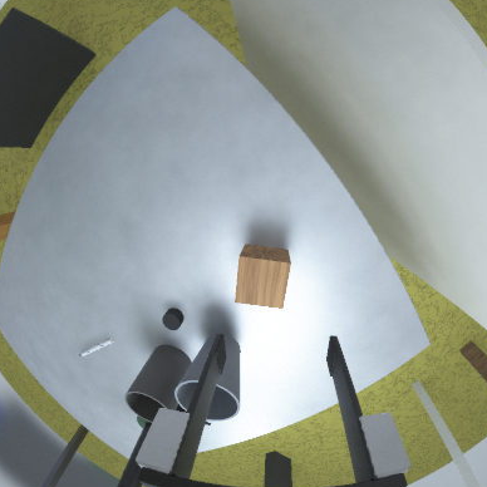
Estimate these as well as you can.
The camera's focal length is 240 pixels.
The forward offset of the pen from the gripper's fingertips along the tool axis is 16.0 cm.
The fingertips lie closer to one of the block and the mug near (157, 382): the block.
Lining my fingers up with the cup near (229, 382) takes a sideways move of 5.3 cm to the left.
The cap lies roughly 22.9 cm from the fingertips.
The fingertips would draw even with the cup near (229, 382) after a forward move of 7.9 cm.
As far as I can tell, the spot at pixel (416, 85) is 14.9 cm from the camera.
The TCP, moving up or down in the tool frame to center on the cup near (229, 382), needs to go 11.8 cm down.
